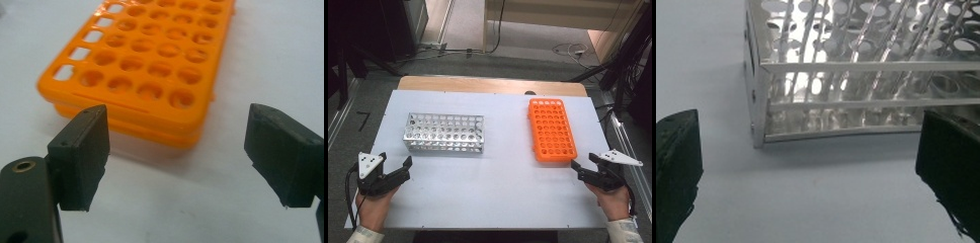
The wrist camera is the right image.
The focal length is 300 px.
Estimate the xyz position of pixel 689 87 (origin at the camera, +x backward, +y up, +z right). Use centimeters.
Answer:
(-23.3, 2.8, -10.6)

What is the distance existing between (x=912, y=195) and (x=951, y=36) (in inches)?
4.26

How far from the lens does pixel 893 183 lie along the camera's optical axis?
20.7 cm

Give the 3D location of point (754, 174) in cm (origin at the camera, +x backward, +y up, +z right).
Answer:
(-18.9, -3.4, -4.1)

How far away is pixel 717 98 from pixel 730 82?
0.023 meters

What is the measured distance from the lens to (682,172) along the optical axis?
0.076 metres

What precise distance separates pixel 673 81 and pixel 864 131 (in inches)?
6.32

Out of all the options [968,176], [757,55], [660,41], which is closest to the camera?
[968,176]

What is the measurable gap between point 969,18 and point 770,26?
0.148 metres

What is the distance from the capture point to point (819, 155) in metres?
0.211

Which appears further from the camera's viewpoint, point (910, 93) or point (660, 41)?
point (660, 41)

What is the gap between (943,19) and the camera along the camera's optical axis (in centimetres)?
22.2

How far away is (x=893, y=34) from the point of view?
196 mm

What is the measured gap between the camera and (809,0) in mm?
208

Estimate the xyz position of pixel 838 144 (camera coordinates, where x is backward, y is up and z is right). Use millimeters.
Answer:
(-222, -17, 14)

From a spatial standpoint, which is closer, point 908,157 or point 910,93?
point 910,93

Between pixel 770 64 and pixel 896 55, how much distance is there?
7.5 centimetres

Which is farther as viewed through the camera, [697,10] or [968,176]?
[697,10]

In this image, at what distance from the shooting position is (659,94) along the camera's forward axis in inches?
8.75

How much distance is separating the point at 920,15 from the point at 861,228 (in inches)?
5.93

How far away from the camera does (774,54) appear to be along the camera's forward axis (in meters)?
0.161

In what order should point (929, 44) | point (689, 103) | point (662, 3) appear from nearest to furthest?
point (929, 44) → point (689, 103) → point (662, 3)

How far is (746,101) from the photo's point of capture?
235 millimetres
